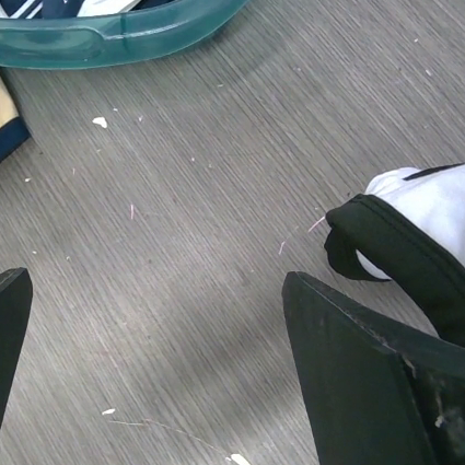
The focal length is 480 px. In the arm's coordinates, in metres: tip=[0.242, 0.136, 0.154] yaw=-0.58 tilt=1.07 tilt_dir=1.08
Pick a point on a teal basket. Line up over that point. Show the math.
Teal basket: pixel (138, 35)
Going straight down, the gripper lands at: (194, 297)
Error right in the image ≈ -0.017 m
Error up in the image ≈ 0.123 m
Image right, in the arm's axes = (cos(yaw), sin(yaw)) = (cos(-0.58), sin(-0.58)) = (0.836, -0.548)
Image up, in the arm's axes = (-sin(yaw), cos(yaw)) = (0.548, 0.836)
Move = error right × image right + error up × image up = -0.017 × (0.836, -0.548) + 0.123 × (0.548, 0.836) = (0.053, 0.112) m
New position = tip + move = (0.242, 0.136) + (0.053, 0.112) = (0.295, 0.248) m
Length of the move = √(0.053² + 0.112²) = 0.124 m
Lined up already (within 0.02 m)? 0.124 ≥ 0.02, so no
